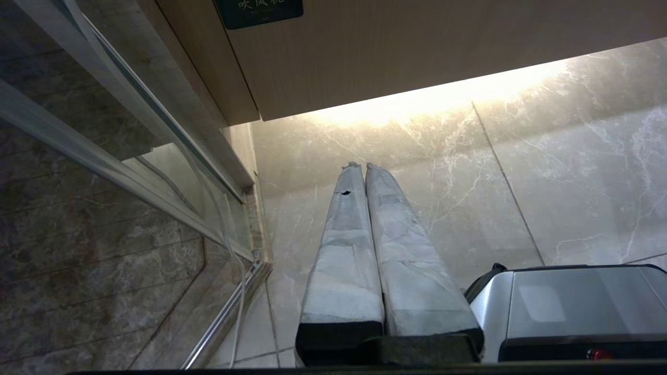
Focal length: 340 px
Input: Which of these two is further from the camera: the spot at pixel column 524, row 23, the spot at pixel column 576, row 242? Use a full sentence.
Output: Comparing how far the spot at pixel column 524, row 23 and the spot at pixel column 576, row 242 are from the camera, the farther is the spot at pixel column 576, row 242.
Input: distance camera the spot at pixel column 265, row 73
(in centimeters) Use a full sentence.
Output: The range from the camera to the spot at pixel column 265, row 73 is 51.7 cm.
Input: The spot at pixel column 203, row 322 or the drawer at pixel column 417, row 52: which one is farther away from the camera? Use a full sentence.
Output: For the spot at pixel column 203, row 322 versus the drawer at pixel column 417, row 52, the deeper object is the spot at pixel column 203, row 322.
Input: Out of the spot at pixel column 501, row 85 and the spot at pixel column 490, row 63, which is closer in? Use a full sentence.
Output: Between the spot at pixel column 490, row 63 and the spot at pixel column 501, row 85, the nearer to the camera turns out to be the spot at pixel column 490, row 63.
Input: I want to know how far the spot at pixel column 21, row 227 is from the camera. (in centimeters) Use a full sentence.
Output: The spot at pixel column 21, row 227 has a depth from the camera of 76.4 cm.
